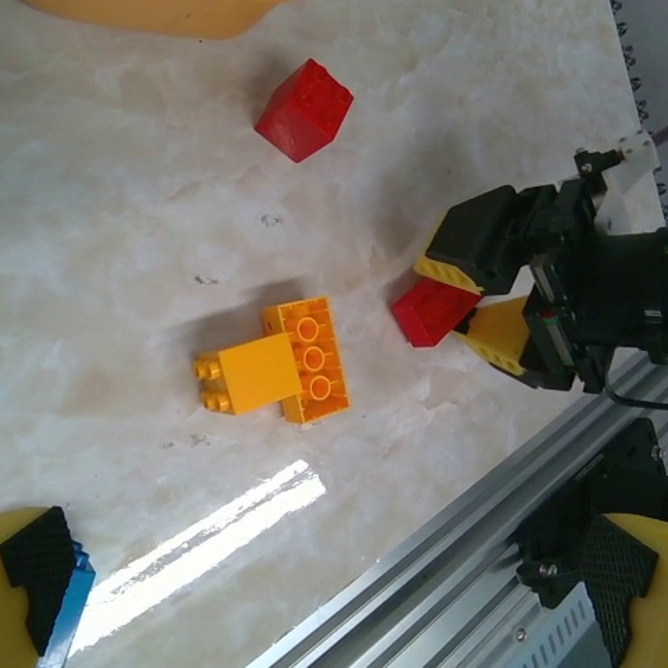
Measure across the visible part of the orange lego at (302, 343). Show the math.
Actual size ≈ 6.4 cm
Endpoints: (292, 302), (320, 418)
Size in the image = sqrt((320 - 292)^2 + (418 - 302)^2) = 119 px
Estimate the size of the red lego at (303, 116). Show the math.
Actual size ≈ 4.8 cm
Endpoints: (277, 148), (334, 79)
Size in the image = sqrt((334 - 277)^2 + (148 - 79)^2) = 89 px
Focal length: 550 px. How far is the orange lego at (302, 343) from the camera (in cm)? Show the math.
Depth = focal length * actual size / size in the image = 550 * 6.4 / 119 = 29.6 cm
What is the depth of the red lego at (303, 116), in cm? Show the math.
Depth = focal length * actual size / size in the image = 550 * 4.8 / 89 = 29.7 cm
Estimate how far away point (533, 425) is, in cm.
42.2
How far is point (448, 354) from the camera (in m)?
0.38
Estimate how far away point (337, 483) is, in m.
0.32
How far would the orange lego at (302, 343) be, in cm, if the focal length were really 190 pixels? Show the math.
Depth = focal length * actual size / size in the image = 190 * 6.4 / 119 = 10.2 cm
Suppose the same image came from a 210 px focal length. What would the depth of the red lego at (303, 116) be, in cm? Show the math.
Depth = focal length * actual size / size in the image = 210 * 4.8 / 89 = 11.3 cm
